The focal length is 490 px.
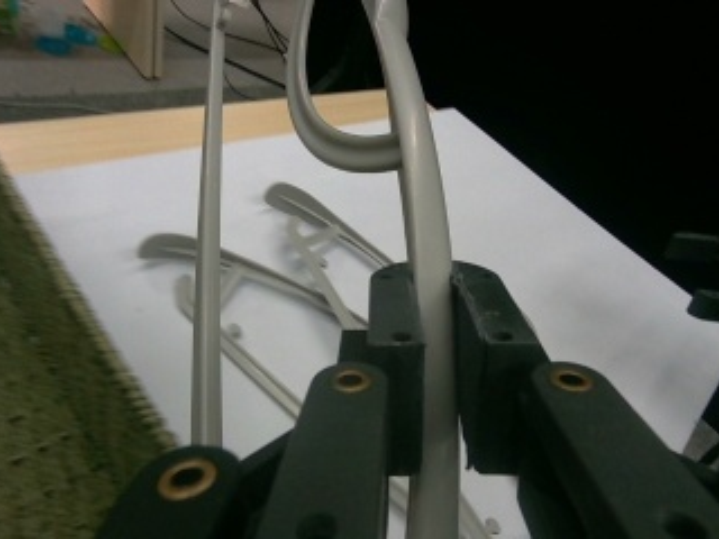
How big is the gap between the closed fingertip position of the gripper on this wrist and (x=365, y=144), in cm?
6.9

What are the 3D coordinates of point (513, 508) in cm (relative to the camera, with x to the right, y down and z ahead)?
(10.6, 16.5, 32.7)

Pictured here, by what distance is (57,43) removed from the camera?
1723mm

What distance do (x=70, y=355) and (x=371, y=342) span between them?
0.210m

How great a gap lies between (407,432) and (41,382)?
0.282 metres

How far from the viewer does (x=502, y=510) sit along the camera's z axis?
12.78 inches

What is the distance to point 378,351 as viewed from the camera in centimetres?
7.9

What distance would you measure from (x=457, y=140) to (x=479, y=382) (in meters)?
0.639

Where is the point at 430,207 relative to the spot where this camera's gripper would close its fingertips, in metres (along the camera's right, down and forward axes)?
(0.001, -0.023, 0.009)

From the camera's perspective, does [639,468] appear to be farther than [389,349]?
No

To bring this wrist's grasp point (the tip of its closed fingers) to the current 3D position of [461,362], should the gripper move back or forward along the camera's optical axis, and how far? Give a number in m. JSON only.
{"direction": "back", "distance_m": 0.021}

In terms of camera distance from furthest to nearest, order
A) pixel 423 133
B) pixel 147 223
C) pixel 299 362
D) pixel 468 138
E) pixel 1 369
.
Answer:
pixel 468 138, pixel 147 223, pixel 299 362, pixel 1 369, pixel 423 133

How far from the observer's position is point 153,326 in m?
0.341

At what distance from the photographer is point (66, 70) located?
1.641 meters

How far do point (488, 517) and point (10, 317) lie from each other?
0.328 metres

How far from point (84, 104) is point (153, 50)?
0.303 m

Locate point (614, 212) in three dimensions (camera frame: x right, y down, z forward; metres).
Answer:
(0.528, -0.119, 0.975)

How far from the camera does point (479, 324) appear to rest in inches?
3.28

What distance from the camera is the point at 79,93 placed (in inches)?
62.43

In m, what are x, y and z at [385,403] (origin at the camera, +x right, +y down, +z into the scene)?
(0.004, 0.019, 0.068)

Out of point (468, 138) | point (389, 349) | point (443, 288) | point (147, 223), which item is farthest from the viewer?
point (468, 138)

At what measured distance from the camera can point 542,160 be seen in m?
1.072

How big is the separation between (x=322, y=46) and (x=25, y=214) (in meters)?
1.545

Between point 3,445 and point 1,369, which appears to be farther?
point 1,369

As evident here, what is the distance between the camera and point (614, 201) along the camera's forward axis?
0.970m

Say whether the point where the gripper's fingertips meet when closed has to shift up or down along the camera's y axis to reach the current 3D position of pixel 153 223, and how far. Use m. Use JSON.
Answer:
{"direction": "up", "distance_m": 0.045}

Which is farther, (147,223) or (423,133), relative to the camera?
(147,223)
